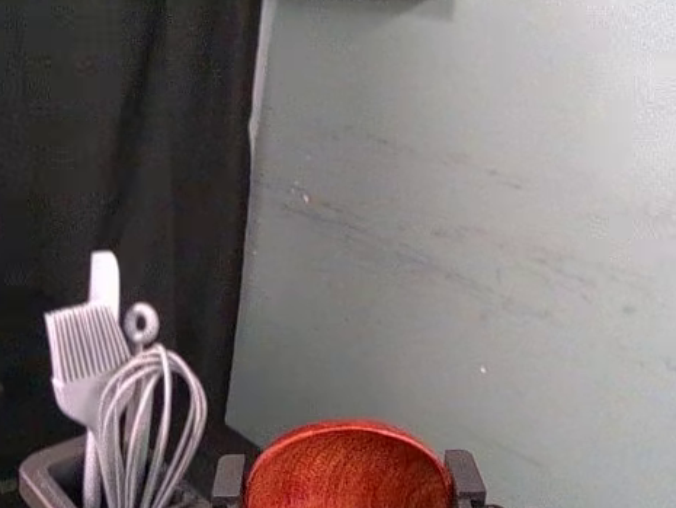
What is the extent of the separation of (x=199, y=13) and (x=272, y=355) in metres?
0.543

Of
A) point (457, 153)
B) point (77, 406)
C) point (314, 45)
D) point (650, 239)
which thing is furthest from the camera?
point (314, 45)

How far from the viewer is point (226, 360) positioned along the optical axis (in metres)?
0.995

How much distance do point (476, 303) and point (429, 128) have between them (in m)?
0.230

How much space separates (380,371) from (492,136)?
366 mm

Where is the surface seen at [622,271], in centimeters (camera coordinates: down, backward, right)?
(1.9, -63.6, 30.9)

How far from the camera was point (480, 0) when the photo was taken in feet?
2.213

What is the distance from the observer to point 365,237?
2.682 ft

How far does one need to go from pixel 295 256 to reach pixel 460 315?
0.277 metres

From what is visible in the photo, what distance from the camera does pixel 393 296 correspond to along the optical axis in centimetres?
80.8

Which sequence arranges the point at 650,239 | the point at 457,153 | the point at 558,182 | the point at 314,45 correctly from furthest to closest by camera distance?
the point at 314,45, the point at 457,153, the point at 558,182, the point at 650,239

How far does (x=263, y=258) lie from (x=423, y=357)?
1.016 feet

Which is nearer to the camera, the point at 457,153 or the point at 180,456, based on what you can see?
the point at 180,456

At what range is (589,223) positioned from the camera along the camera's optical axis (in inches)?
25.50

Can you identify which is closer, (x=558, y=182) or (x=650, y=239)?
(x=650, y=239)

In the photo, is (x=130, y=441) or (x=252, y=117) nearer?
(x=130, y=441)

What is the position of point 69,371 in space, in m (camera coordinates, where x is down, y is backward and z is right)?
(0.052, -0.246, -0.119)

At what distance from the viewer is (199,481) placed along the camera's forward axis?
1.780ft

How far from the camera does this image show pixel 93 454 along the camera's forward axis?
27.9 cm

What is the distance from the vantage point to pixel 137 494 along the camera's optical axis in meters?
0.267

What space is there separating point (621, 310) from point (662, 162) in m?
0.163

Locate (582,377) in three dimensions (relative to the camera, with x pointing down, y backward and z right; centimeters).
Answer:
(14.4, -67.9, 28.4)

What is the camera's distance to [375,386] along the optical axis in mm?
849
